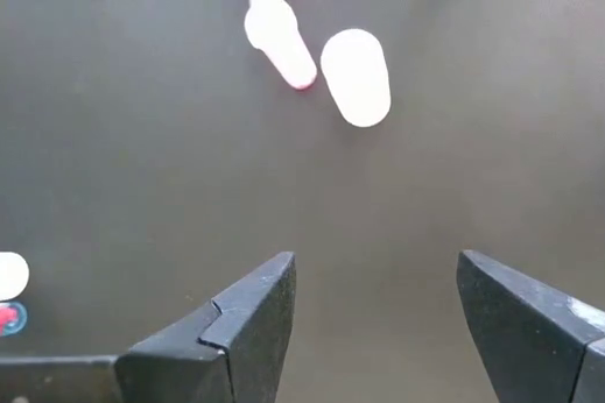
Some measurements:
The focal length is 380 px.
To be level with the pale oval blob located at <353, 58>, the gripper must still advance 10.6 cm.
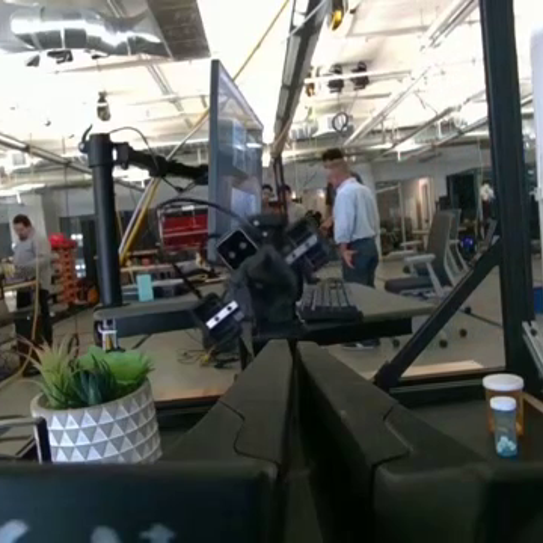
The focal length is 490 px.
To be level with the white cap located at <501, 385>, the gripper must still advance 31.8 cm.
